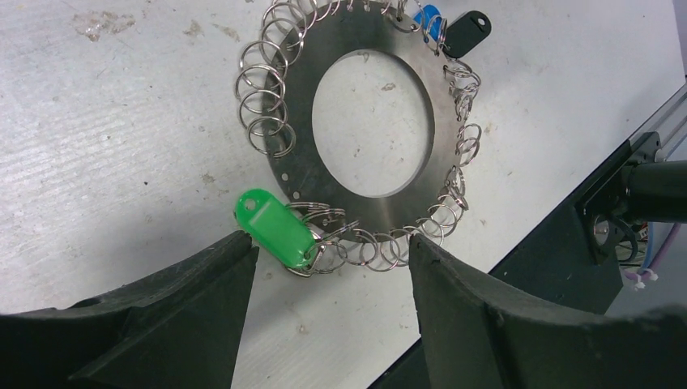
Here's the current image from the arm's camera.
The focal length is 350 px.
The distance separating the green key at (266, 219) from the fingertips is 3.9 centimeters.
